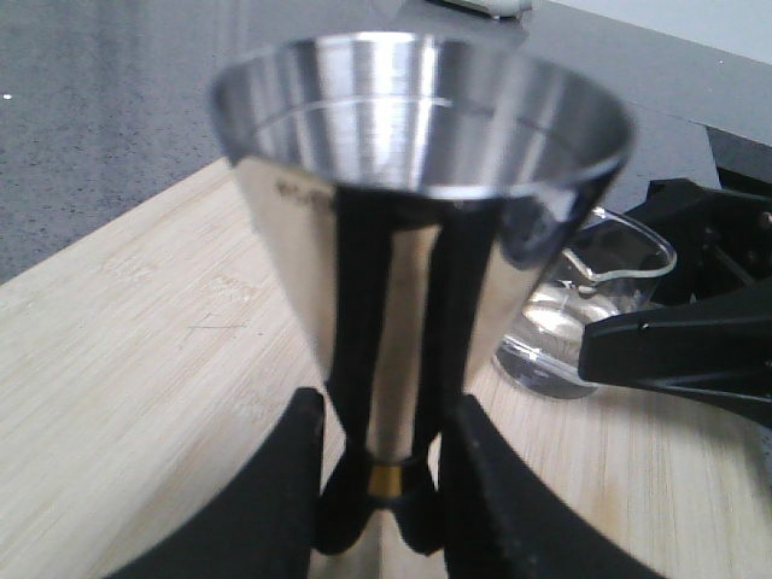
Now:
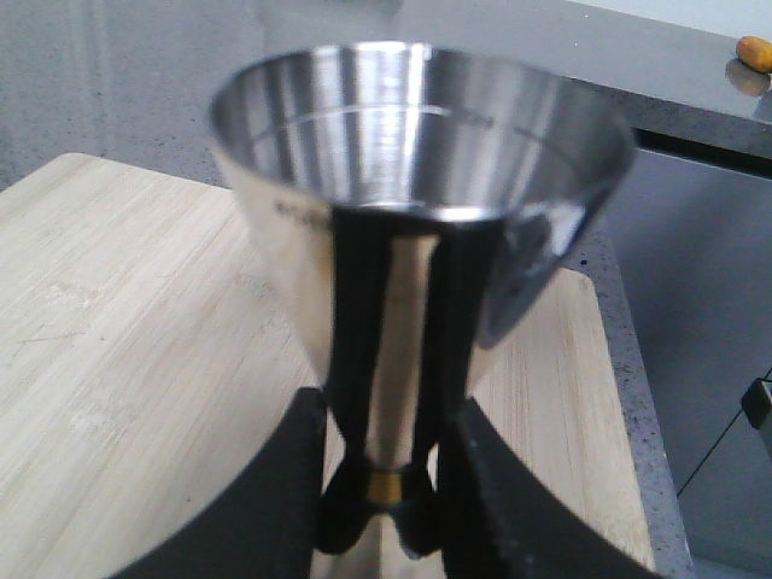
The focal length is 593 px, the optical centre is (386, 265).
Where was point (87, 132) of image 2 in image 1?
hidden
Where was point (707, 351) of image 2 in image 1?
out of view
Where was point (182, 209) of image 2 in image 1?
hidden
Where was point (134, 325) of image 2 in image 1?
[288, 324]
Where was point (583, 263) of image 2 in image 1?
hidden
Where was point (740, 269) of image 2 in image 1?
out of view
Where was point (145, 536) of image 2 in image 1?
hidden
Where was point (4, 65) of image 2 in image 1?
[171, 68]
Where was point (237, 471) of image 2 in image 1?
hidden
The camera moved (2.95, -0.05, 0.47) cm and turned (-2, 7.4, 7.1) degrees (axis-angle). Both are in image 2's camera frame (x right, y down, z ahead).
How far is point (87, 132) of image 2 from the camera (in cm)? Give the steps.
Match in image 1: hidden, so can't triangulate
Depth by eye ≈ 36.7 cm
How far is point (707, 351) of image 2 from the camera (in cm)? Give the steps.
Match in image 1: out of view, so can't triangulate
Depth by eye ≈ 82.5 cm
